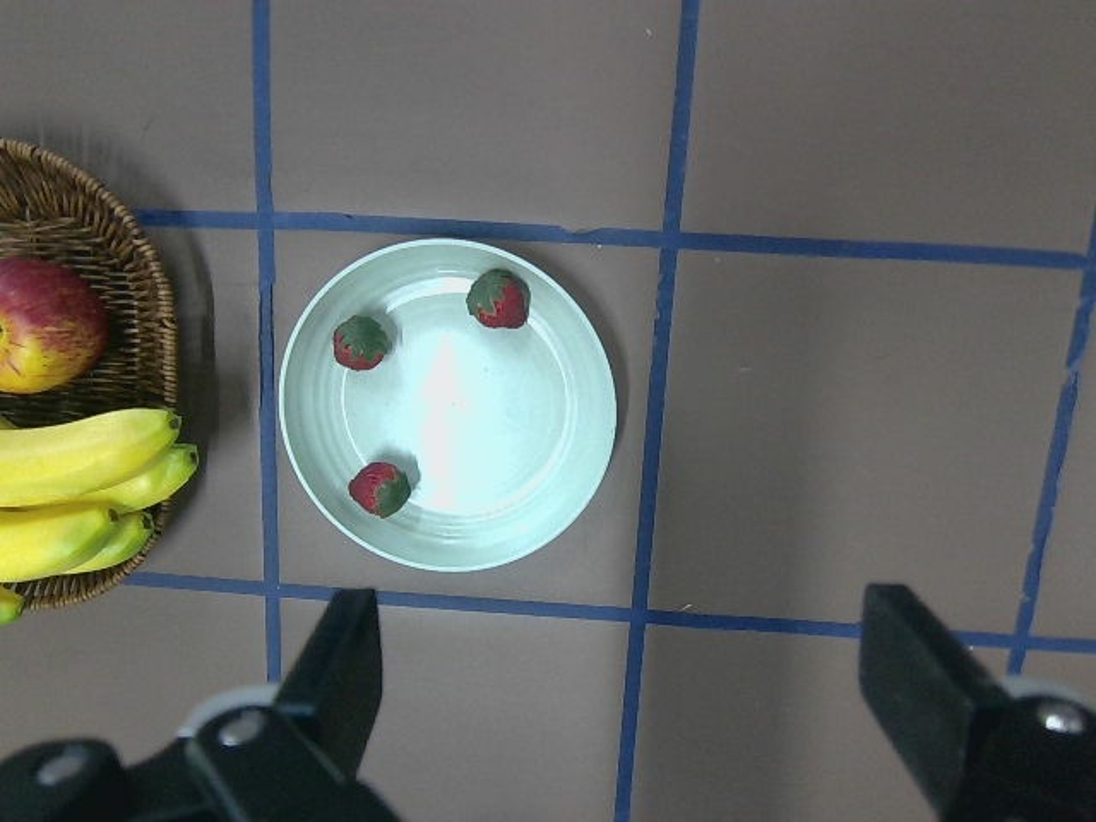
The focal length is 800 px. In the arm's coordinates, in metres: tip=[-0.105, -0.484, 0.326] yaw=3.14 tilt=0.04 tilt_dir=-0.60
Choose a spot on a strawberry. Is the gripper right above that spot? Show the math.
Strawberry: pixel (497, 300)
Going straight down, the gripper lands at: (613, 378)
Error right in the image: about -0.064 m
Error up in the image: about 0.047 m
Image right, in the arm's axes = (cos(yaw), sin(yaw)) = (cos(3.14), sin(3.14)) = (-1.000, 0.002)
Image up, in the arm's axes = (-sin(yaw), cos(yaw)) = (-0.002, -1.000)
Move = error right * image right + error up * image up = -0.064 * (-1.000, 0.002) + 0.047 * (-0.002, -1.000) = (0.064, -0.047) m
Goal = tip + move = (-0.105, -0.484) + (0.064, -0.047) = (-0.041, -0.531) m
Length of the move = sqrt(0.064^2 + (-0.047)^2) = 0.079 m
Lined up (within 0.02 m)? 0.079 >= 0.02, so no
